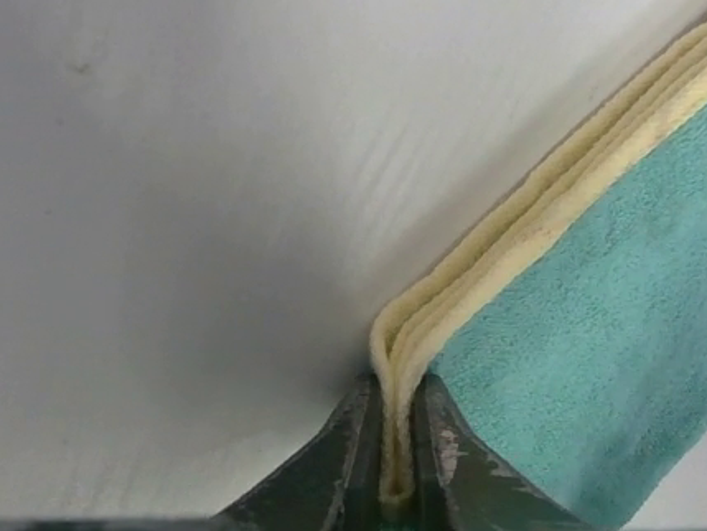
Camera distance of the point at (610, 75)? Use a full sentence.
The z-distance from the camera to the point at (610, 75) is 0.157 m.
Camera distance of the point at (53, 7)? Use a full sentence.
The z-distance from the camera to the point at (53, 7) is 0.091 m.
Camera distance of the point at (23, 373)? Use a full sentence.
The z-distance from the camera to the point at (23, 373) is 0.106 m.
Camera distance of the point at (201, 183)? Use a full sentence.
The z-distance from the camera to the point at (201, 183) is 0.111 m.
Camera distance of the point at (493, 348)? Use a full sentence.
The z-distance from the camera to the point at (493, 348) is 0.158 m.
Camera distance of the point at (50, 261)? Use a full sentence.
The z-distance from the camera to the point at (50, 261) is 0.102 m.
